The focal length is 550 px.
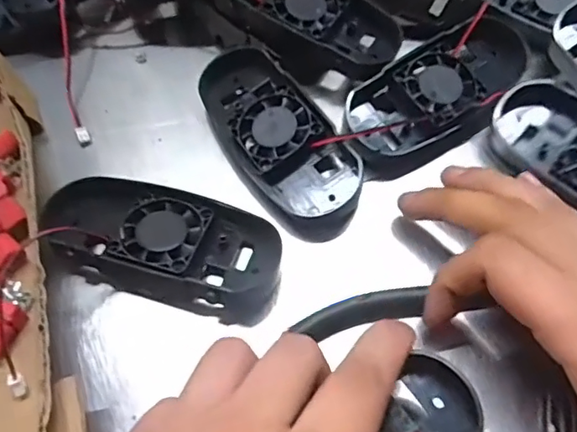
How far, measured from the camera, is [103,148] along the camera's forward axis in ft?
1.131

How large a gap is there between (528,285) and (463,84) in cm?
13.5

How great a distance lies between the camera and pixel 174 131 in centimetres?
37.2

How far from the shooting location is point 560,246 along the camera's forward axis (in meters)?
0.213

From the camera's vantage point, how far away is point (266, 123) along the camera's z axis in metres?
0.286

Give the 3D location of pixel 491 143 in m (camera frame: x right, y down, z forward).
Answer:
(0.110, -0.039, 0.294)

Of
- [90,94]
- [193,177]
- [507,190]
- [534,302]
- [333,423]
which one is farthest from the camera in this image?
[193,177]

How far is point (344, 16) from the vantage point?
0.315m

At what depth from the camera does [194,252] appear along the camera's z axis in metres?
0.249

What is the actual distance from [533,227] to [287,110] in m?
0.135

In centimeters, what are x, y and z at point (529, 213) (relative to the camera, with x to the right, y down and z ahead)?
(10.0, -0.1, 22.5)

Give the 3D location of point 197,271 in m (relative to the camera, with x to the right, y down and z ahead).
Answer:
(-0.043, 0.026, 0.257)

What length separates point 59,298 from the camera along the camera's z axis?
0.832ft

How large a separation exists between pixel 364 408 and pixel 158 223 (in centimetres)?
13.4

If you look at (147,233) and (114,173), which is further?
(114,173)

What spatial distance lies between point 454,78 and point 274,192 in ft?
0.380

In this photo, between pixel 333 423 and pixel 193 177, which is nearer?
pixel 333 423

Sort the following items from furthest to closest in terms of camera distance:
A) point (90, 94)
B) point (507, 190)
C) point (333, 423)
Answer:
point (90, 94) → point (507, 190) → point (333, 423)

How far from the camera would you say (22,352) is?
0.236 m

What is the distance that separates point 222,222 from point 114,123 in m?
0.135

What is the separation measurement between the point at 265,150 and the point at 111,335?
0.117 metres

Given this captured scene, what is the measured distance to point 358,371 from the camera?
184 mm
